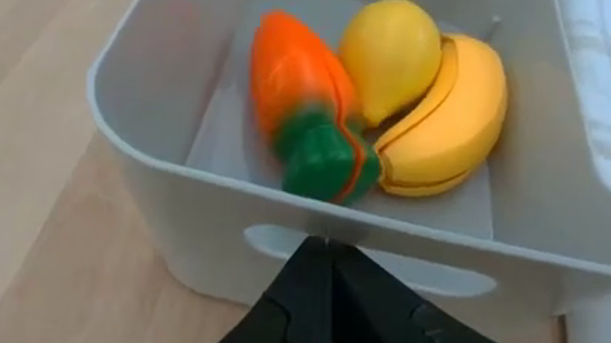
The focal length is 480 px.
Prompt: What distance is pixel (x=287, y=91) from the camera at in centimeters?
Response: 17.8 centimetres

Prompt: How much greater is the camera distance to pixel (x=607, y=23) than to pixel (x=138, y=122) in centimeters?
Response: 11.2 centimetres

Prompt: Is pixel (x=351, y=162) nearer to the point the photo was taken from than pixel (x=592, y=109)? Reply YES or NO.
Response: YES

Prompt: I need to know which of pixel (x=579, y=101) and pixel (x=210, y=125) is farther from the camera.
Response: pixel (x=210, y=125)

Prompt: How much is the distance from pixel (x=607, y=23) to pixel (x=351, y=162) in centimeters?
Response: 17.5 centimetres

Prompt: What's the straight distance from pixel (x=287, y=91) over to pixel (x=138, y=122) in centimeters?
Response: 6.2 centimetres

